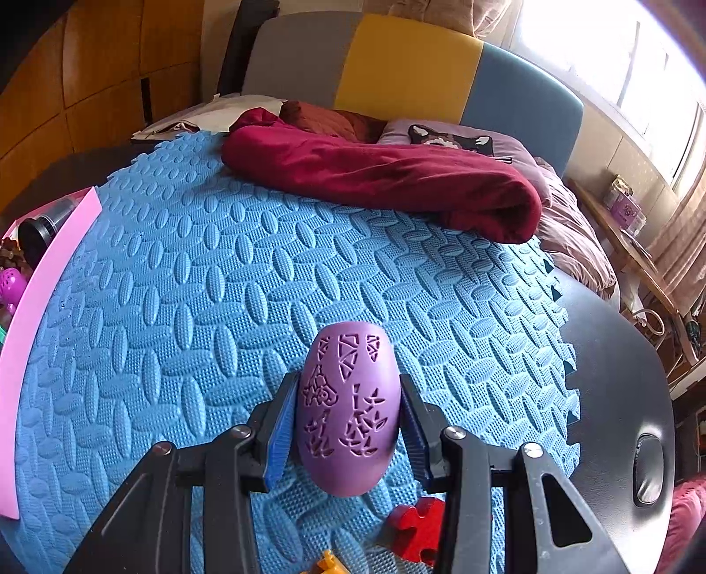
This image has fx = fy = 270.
Comparing the spot at pixel (238, 275) with the spot at pixel (459, 158), the nearer to the camera is the spot at pixel (238, 275).
The vector from the spot at pixel (252, 436) to the spot at pixel (459, 158) has a length of 0.28 m.
Measured from the camera, the closer of the spot at pixel (399, 151) and the spot at pixel (252, 436) is the spot at pixel (252, 436).
